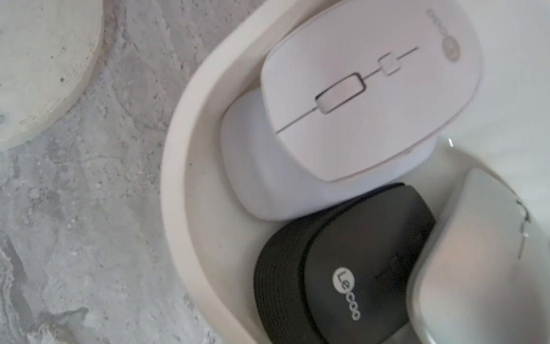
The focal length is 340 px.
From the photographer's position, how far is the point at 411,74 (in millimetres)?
132

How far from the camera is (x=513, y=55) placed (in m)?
0.155

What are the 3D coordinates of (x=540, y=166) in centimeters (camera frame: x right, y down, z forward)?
(12.3, -0.1, 17.6)

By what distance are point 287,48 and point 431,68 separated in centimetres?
5.4

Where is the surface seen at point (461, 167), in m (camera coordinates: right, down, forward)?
(0.105, -0.001, 0.208)

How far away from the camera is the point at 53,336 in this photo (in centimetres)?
12.2

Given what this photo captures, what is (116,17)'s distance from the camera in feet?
0.479

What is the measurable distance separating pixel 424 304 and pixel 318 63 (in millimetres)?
97

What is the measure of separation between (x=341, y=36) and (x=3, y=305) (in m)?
0.159

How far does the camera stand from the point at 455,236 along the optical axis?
15.4 centimetres

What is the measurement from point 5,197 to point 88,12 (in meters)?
0.077

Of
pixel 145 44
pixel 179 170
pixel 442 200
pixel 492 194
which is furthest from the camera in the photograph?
pixel 442 200

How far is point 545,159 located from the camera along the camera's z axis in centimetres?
17.2

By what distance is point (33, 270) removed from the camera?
122mm

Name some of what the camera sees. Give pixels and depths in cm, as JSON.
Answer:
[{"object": "silver mouse", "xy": [486, 289], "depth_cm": 14.9}, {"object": "white mouse", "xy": [371, 74], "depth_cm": 12.8}, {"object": "black mouse", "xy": [341, 272], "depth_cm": 14.5}]

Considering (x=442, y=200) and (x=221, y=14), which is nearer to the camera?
(x=221, y=14)

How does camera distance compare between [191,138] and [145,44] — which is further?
[145,44]

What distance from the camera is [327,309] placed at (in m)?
0.139
